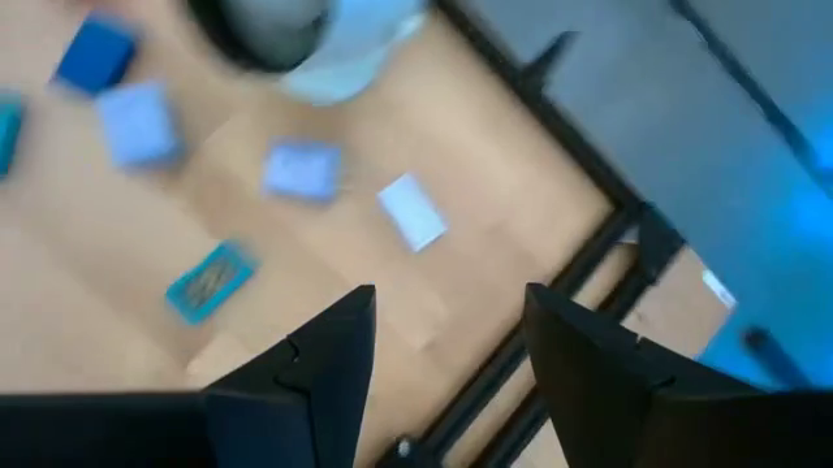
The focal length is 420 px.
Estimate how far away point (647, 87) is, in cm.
147.8
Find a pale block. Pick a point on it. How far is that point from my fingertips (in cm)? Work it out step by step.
Where the fingertips would meet: at (455, 303), depth ≈ 10.9 cm
Pale block: at (413, 211), depth ≈ 37.4 cm
Forward = object depth - fingertip depth = 37.4 - 10.9 = 26.5 cm
Right of the fingertips ≈ -1.1 cm
Down from the fingertips ≈ -3.6 cm
Distance = √(forward² + right² + down²) = √(26.5² + (-1.1)² + (-3.6)²) = 26.8 cm
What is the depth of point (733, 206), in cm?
153.6
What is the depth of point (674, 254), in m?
0.42
